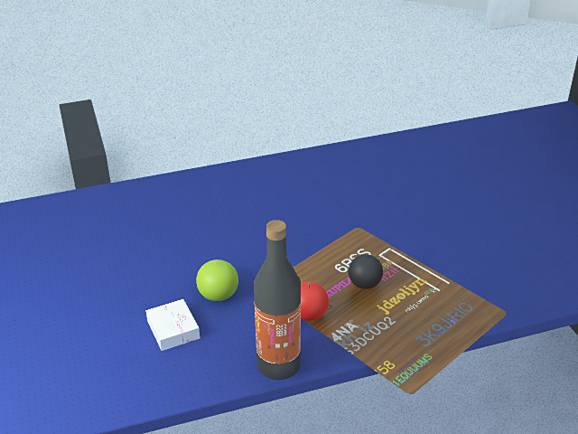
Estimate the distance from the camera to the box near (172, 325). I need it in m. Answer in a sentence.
The camera is 1.43 m from the box near (172, 325).
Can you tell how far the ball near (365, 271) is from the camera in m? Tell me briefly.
1.51 m, roughly.
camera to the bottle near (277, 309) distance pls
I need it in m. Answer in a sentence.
The depth is 1.27 m.
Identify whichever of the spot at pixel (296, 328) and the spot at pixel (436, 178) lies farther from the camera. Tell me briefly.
Farther: the spot at pixel (436, 178)
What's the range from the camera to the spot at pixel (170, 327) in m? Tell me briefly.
1.43 m from the camera.
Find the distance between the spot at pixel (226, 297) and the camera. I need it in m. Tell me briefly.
Roughly 1.50 m.
